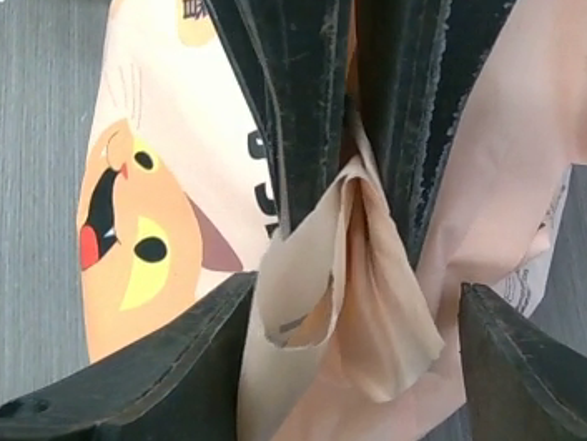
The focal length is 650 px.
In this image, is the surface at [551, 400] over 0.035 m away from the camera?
Yes

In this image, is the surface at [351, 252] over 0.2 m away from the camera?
No

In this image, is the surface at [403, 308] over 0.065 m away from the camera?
Yes

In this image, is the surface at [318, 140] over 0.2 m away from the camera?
No

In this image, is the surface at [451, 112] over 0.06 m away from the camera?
Yes

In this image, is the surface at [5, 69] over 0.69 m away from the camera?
No

